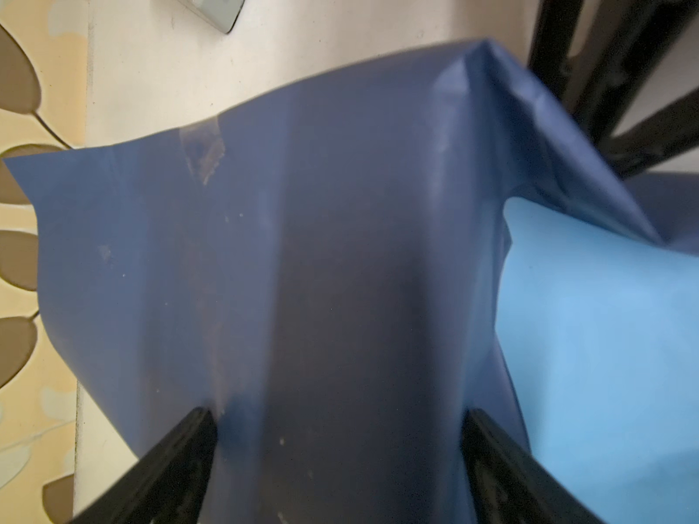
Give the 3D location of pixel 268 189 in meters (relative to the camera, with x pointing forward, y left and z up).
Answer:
(0.086, 0.024, 0.020)

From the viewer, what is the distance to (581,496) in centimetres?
10.5

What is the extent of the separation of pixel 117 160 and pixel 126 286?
0.174ft

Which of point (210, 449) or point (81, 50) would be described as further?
point (81, 50)

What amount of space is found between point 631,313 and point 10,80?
0.586m

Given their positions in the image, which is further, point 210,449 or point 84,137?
point 84,137

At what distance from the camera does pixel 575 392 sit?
0.106 metres

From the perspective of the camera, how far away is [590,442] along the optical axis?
10.4 centimetres

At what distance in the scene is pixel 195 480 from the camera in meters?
0.084

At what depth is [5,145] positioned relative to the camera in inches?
13.14

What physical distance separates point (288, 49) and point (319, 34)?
0.025m

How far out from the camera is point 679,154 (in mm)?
64

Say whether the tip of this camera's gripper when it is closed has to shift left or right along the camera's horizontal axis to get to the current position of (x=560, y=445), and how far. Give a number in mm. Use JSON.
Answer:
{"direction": "right", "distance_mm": 80}

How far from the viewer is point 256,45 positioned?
0.197 m

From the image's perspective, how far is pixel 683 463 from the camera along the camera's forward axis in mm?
92

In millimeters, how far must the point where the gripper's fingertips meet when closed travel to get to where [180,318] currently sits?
67

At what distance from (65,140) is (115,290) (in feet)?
1.337

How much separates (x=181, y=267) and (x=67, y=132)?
44.7cm

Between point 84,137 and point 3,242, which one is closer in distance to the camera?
point 3,242

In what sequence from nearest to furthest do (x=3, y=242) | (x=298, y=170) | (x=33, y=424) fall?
(x=298, y=170), (x=3, y=242), (x=33, y=424)

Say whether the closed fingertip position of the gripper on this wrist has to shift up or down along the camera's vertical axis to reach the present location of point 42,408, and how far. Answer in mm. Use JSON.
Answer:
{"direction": "down", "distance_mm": 141}

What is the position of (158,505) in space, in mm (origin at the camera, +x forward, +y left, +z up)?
(68, 46, -54)

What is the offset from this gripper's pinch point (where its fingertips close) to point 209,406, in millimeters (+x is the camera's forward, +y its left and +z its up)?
(2, 43, 6)

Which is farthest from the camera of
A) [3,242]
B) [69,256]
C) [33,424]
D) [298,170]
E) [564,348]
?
[33,424]

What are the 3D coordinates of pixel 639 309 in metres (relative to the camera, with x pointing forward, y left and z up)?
(0.098, -0.094, -0.014)

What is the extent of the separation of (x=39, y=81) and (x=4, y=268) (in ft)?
0.725

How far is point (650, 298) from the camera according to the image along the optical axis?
96mm
